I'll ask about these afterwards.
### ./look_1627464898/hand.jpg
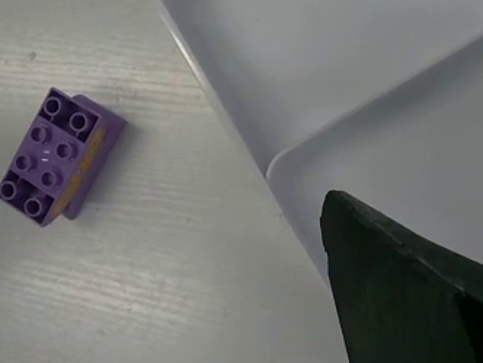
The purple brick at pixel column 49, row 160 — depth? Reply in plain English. Along the camera's viewing axis, the purple brick at pixel column 49, row 160 is 0.275 meters out.
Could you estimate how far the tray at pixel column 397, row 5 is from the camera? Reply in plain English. Measured from the camera, the tray at pixel column 397, row 5 is 0.283 meters away.
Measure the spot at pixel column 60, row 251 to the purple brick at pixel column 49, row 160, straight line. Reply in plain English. The estimated distance from the purple brick at pixel column 49, row 160 to the spot at pixel column 60, row 251 is 0.063 meters.
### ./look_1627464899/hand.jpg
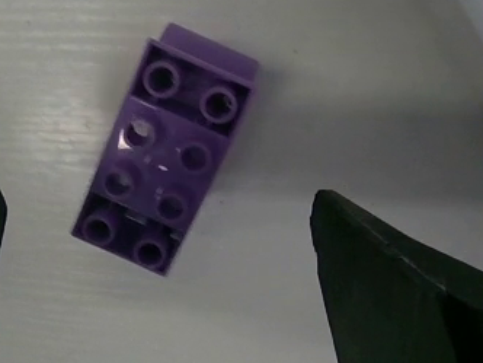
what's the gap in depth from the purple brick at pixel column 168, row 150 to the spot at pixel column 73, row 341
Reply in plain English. Subtracting the depth of the purple brick at pixel column 168, row 150 from that of the spot at pixel column 73, row 341 gives 0.068 meters.
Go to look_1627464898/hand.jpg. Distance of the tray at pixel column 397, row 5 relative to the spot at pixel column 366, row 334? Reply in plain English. The distance separating the spot at pixel column 366, row 334 and the tray at pixel column 397, row 5 is roughly 0.207 meters.
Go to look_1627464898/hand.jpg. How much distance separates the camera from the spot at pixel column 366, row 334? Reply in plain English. The image puts the spot at pixel column 366, row 334 at a depth of 0.121 meters.
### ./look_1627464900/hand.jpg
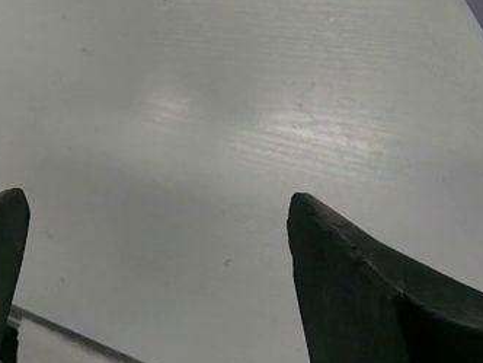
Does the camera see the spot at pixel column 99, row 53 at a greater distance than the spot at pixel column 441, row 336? yep
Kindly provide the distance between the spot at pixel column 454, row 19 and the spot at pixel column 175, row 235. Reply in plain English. Straight-line distance, the spot at pixel column 454, row 19 to the spot at pixel column 175, row 235: 0.224 meters.
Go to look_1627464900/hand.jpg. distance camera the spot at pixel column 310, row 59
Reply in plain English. By my estimate, the spot at pixel column 310, row 59 is 0.324 meters from the camera.
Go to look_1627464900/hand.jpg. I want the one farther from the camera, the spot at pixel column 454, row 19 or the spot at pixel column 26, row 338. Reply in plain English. Of the spot at pixel column 454, row 19 and the spot at pixel column 26, row 338, the one with the larger depth is the spot at pixel column 26, row 338.
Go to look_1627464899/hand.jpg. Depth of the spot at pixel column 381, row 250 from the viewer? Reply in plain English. The depth of the spot at pixel column 381, row 250 is 0.105 meters.
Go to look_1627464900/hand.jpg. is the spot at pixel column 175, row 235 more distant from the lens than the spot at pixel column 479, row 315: yep
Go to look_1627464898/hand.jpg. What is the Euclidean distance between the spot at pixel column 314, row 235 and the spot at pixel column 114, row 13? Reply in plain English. From the spot at pixel column 314, row 235 to the spot at pixel column 114, row 13 it is 0.159 meters.
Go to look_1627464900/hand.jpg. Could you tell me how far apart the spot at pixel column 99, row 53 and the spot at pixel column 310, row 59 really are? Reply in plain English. A string stretched from the spot at pixel column 99, row 53 to the spot at pixel column 310, row 59 would measure 0.151 meters.
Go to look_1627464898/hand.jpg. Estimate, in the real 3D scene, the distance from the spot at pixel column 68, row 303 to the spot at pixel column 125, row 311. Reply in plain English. The Euclidean distance from the spot at pixel column 68, row 303 to the spot at pixel column 125, row 311 measures 0.033 meters.
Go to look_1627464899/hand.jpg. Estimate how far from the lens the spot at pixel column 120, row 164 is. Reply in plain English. Measured from the camera, the spot at pixel column 120, row 164 is 0.155 meters away.
